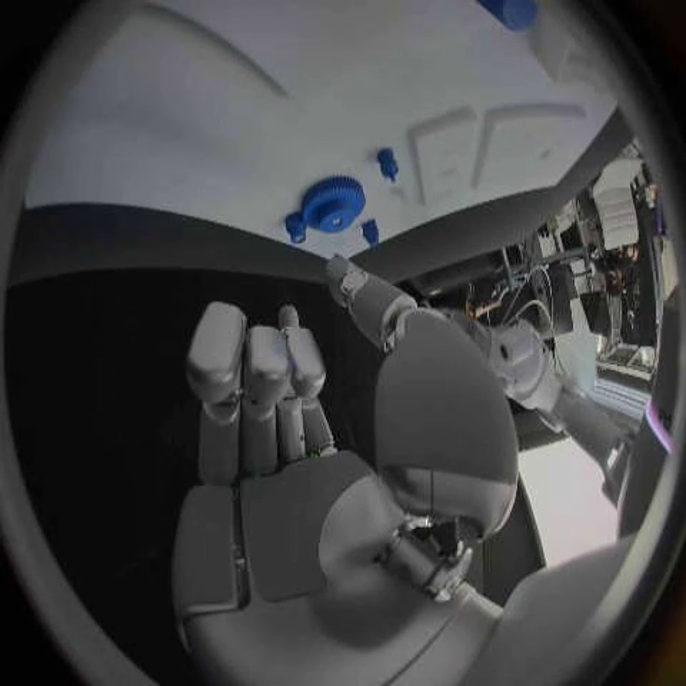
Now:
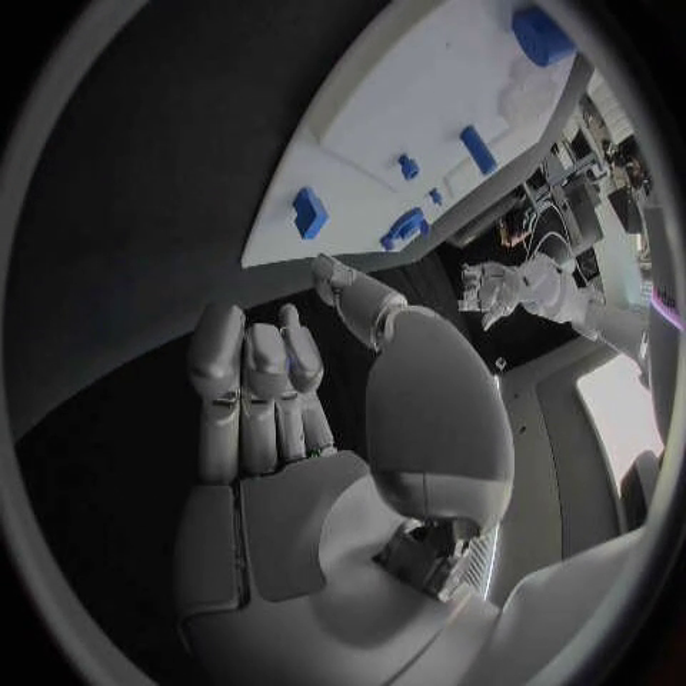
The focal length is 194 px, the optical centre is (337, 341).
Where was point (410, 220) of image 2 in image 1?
[342, 188]
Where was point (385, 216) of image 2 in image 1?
[286, 154]
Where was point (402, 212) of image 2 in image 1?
[327, 165]
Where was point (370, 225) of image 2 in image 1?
[254, 162]
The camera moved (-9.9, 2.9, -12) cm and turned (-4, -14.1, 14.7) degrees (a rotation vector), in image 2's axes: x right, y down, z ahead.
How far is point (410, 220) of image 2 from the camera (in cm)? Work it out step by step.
In image 1: (342, 188)
Lens distortion: too large to triangulate
Depth by eye: about 25.5 cm
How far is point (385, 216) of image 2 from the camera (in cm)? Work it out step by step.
In image 1: (286, 154)
Lens distortion: too large to triangulate
Depth by eye: about 23.0 cm
